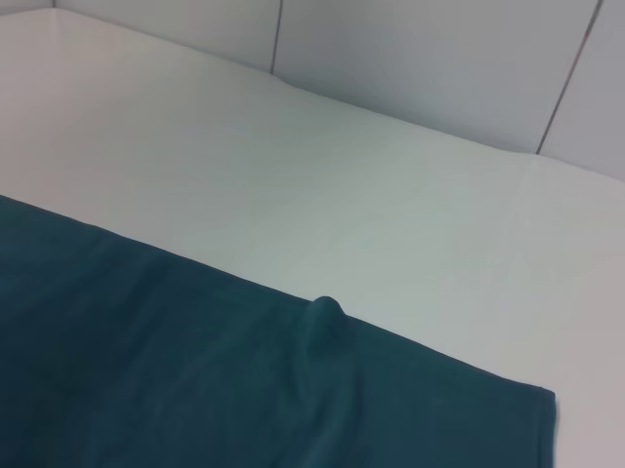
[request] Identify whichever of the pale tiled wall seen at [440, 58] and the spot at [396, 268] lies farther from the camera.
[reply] Ranking the pale tiled wall seen at [440, 58] and the spot at [396, 268] by depth, the farther comes out as the pale tiled wall seen at [440, 58].
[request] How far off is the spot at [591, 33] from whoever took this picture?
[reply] From the lens, the spot at [591, 33] is about 76.7 cm away.
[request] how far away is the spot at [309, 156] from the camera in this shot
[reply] From where the picture was taken, the spot at [309, 156] is about 68.8 cm away.
